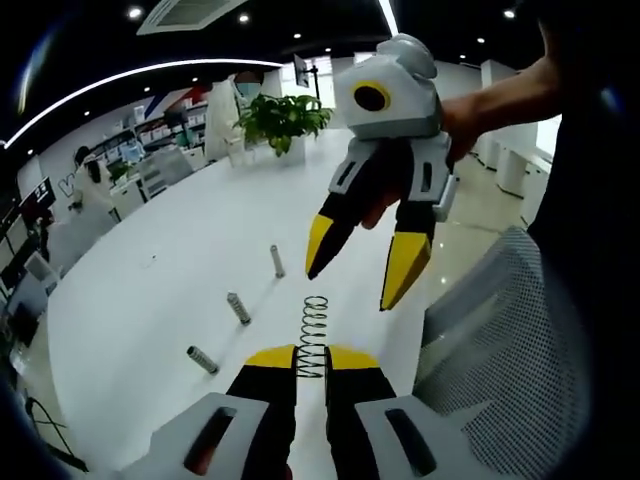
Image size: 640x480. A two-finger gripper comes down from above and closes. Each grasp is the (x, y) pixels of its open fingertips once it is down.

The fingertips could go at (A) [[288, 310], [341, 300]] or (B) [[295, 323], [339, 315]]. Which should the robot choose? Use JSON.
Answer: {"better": "A", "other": "blocked"}

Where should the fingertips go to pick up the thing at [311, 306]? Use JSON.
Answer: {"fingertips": [[298, 309], [332, 307]]}

